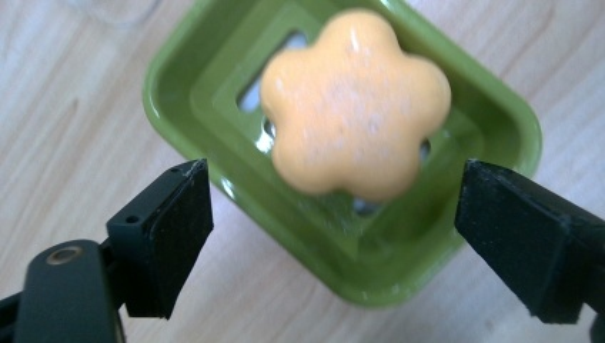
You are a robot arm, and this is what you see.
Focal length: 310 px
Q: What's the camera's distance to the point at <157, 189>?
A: Approx. 76 millimeters.
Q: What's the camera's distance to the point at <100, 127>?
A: Approx. 158 millimeters.
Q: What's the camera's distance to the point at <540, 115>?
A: Approx. 132 millimeters.
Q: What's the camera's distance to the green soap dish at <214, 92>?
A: Approx. 135 millimeters.
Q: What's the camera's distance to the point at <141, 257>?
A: Approx. 64 millimeters.
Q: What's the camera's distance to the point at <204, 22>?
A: Approx. 113 millimeters.
